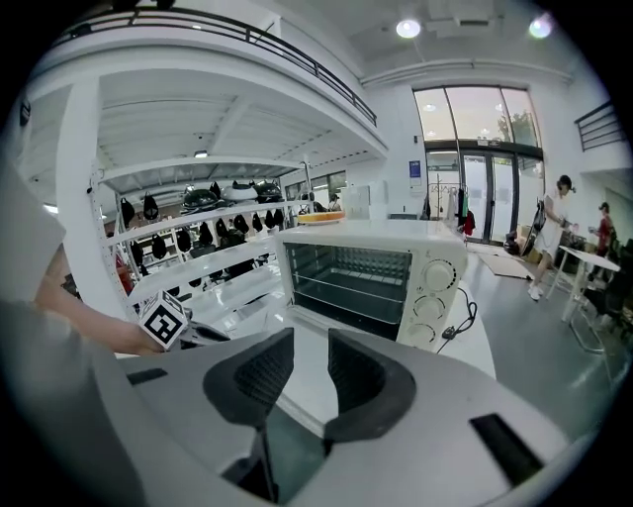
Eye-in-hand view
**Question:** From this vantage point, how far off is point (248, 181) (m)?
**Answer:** 1.71 meters

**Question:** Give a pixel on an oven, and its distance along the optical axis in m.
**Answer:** (366, 278), 0.50 meters

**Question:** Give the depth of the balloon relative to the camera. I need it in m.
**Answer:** No balloon in view, so I can't say.

